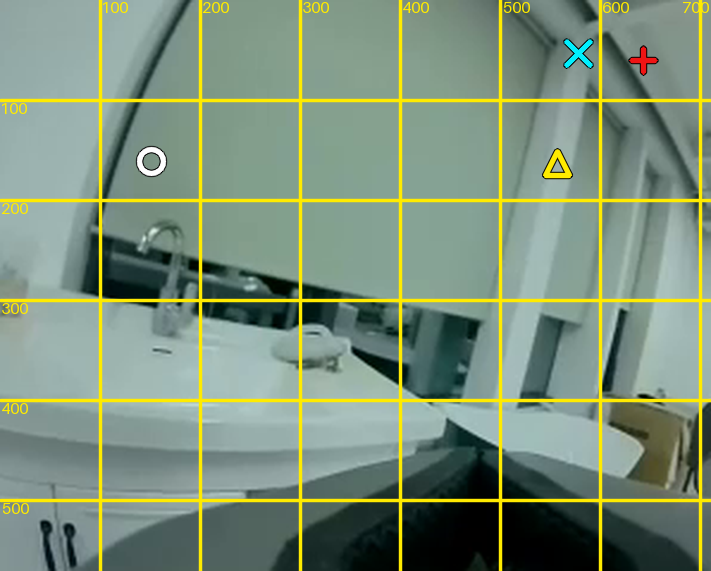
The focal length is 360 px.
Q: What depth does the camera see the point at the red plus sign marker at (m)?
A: roughly 1.46 metres
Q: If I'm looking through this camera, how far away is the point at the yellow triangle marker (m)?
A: roughly 1.52 metres
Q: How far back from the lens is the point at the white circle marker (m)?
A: roughly 0.98 metres
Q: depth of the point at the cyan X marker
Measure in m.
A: roughly 1.48 metres
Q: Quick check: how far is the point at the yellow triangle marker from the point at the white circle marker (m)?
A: roughly 1.66 metres
